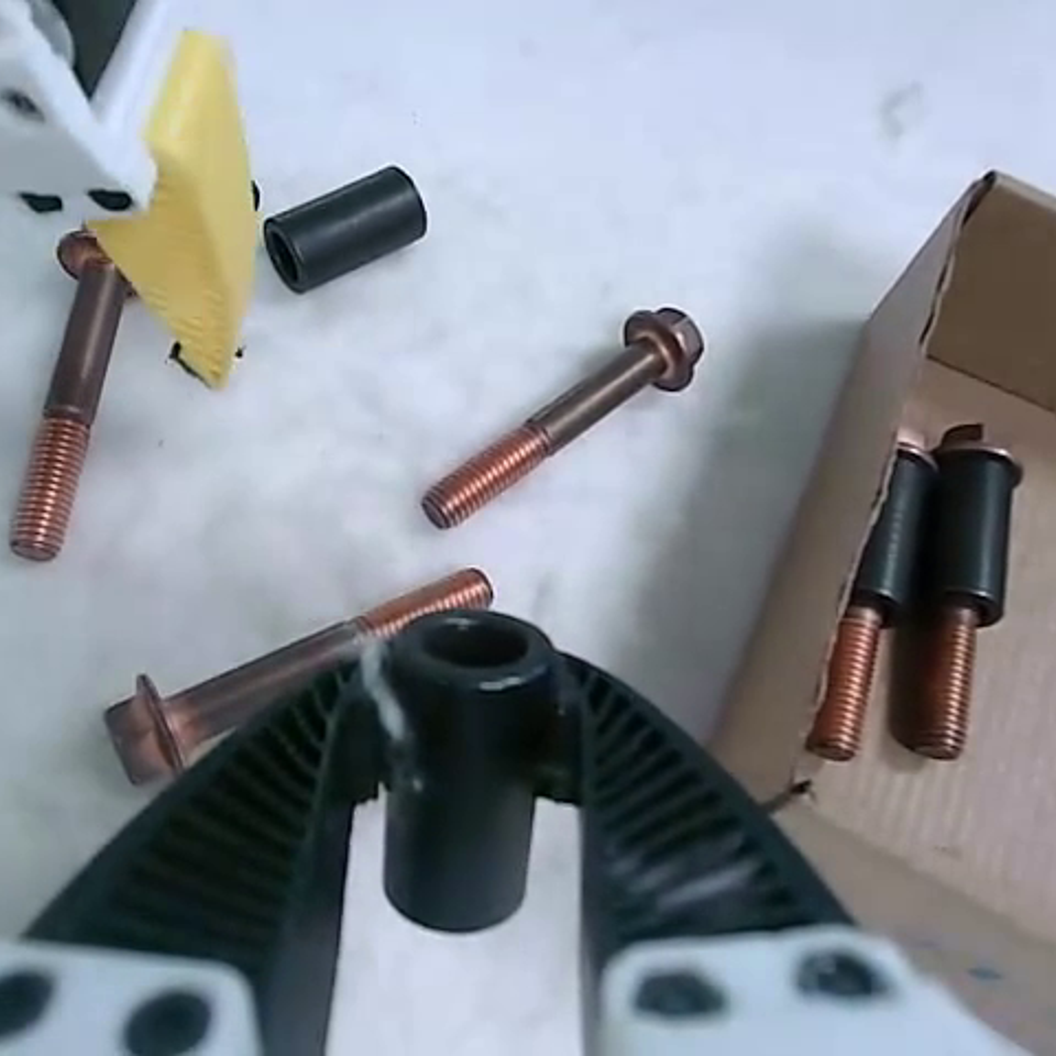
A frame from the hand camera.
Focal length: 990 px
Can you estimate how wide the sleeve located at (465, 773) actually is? about 2.1 centimeters
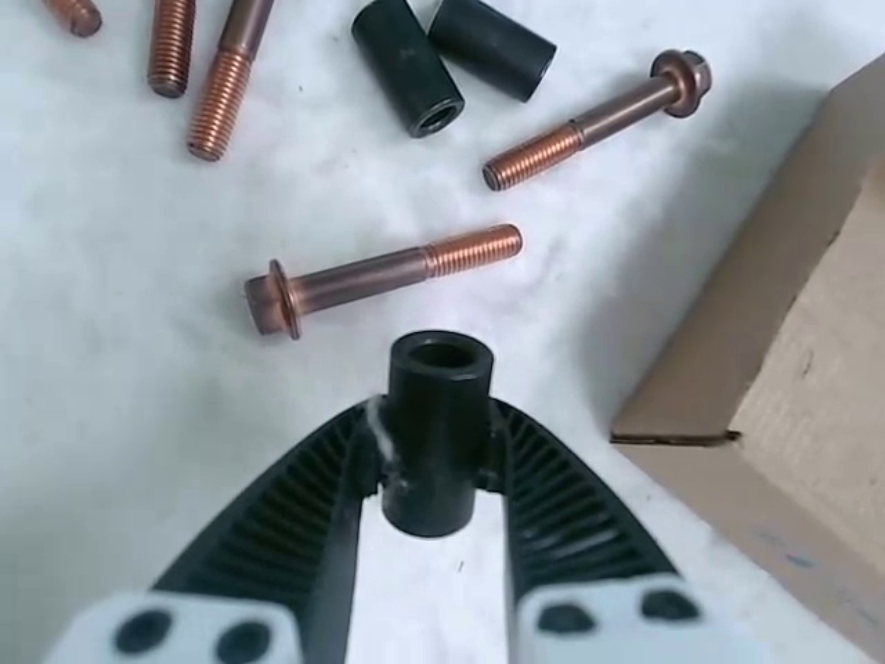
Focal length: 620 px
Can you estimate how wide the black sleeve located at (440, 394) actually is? about 2.3 centimeters
